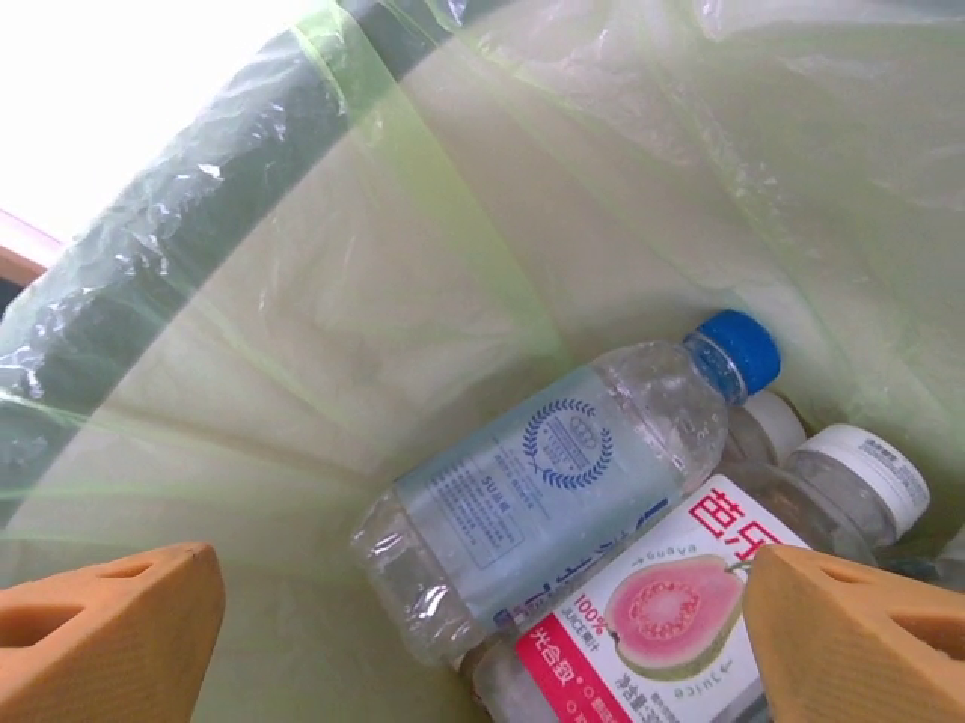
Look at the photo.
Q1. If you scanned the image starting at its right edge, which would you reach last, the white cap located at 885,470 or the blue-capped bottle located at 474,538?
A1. the blue-capped bottle

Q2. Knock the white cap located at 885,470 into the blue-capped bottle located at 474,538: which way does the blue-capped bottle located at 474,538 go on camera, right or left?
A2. left

